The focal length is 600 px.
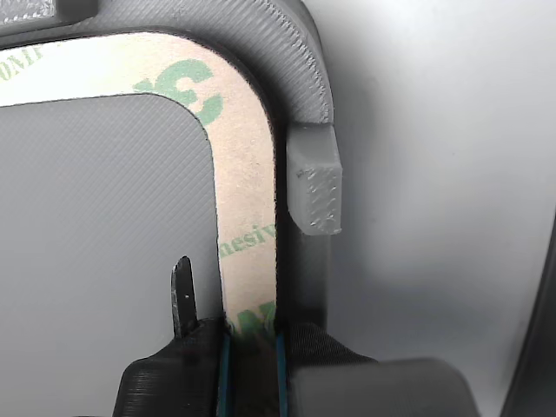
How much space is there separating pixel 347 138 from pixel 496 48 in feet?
0.167

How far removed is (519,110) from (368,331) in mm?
89

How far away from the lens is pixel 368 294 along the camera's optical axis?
0.625 feet

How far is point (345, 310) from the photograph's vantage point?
0.635ft

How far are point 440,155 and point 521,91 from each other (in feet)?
0.105

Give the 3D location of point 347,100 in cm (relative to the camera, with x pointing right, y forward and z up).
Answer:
(1.6, 16.0, 3.3)

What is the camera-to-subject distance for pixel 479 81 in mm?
157

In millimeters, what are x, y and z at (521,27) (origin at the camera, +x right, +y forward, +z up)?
(66, 149, 55)

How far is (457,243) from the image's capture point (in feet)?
0.597

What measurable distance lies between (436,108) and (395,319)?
0.073m

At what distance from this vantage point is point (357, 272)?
0.186 metres

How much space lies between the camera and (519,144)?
0.544 feet

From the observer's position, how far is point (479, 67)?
15.5 cm

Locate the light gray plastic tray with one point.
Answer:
(314,186)

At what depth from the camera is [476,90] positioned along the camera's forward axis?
0.518 ft
